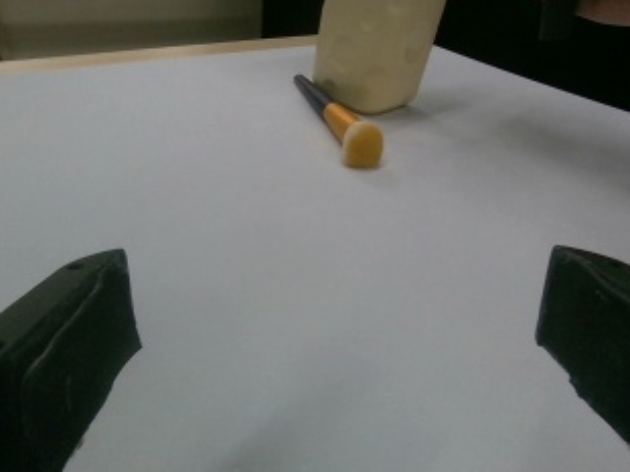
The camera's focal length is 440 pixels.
Prompt: Out of the spot at pixel 19,195 and the slim brush at 339,120, which is closer in?
Response: the spot at pixel 19,195

Prompt: How much distance separates the camera from the spot at pixel 375,278?
Response: roughly 22.2 centimeters

Prompt: Where along the depth axis is the spot at pixel 477,436, counting from the camera?
Response: roughly 16.3 centimeters

Prompt: Please tell me the depth of the spot at pixel 156,333 as seen from the camera.
Response: roughly 17.3 centimeters

Prompt: I'm trying to figure out if the spot at pixel 3,442 or the spot at pixel 140,187 is closer to the camera. Which?
Response: the spot at pixel 3,442

Prompt: How far away does the spot at pixel 560,272 sit from the point where this was shot?
Response: roughly 9.0 centimeters

Prompt: In the actual world, the slim brush at 339,120 is how far from the spot at pixel 19,195?
Response: roughly 21.9 centimeters

